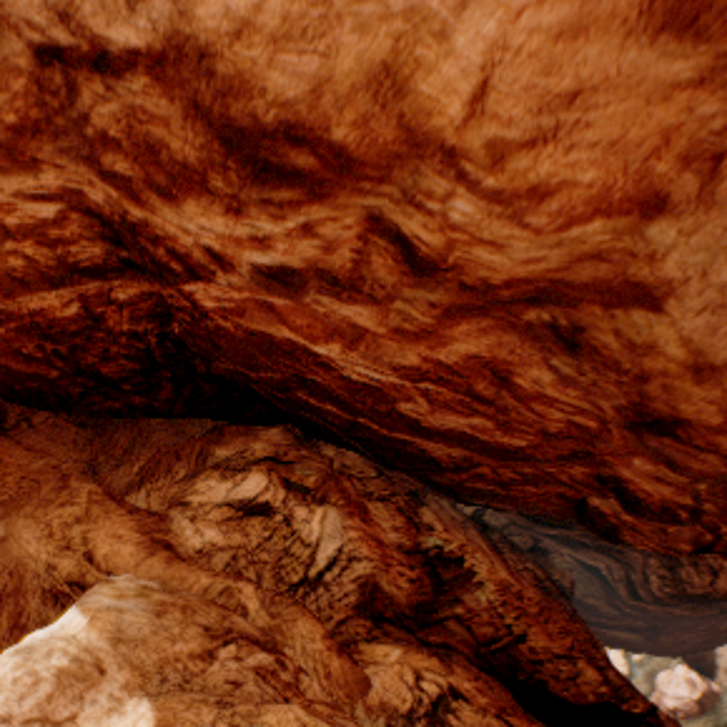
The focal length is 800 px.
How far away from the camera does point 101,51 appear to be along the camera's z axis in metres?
9.88

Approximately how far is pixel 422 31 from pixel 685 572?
1214 cm

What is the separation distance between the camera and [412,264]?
1099cm

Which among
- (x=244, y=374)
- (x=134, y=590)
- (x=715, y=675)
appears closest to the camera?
(x=134, y=590)

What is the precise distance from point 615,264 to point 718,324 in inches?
55.2

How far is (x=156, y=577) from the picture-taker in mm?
11142

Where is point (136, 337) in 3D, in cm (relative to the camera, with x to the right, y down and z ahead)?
(-447, -47, 1563)

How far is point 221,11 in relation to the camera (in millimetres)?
9017

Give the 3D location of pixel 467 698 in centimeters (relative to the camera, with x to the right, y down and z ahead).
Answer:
(146, 469, 1089)

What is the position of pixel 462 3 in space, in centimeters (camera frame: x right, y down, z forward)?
(83, -331, 889)

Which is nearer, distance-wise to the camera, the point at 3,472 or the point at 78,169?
the point at 78,169

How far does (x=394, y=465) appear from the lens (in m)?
15.9

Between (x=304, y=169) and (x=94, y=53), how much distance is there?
110 inches

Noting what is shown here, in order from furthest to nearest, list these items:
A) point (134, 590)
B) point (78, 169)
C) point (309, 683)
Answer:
point (78, 169) → point (134, 590) → point (309, 683)

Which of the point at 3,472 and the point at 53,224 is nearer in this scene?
the point at 53,224

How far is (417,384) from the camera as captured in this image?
12.8 metres

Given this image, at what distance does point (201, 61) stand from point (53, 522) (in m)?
7.19

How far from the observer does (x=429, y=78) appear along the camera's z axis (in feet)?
30.1

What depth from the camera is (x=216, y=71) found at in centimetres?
944

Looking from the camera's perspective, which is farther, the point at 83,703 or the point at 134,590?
the point at 134,590

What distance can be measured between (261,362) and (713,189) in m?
7.22

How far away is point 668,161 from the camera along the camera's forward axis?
9.70m

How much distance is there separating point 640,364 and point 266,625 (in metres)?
5.92
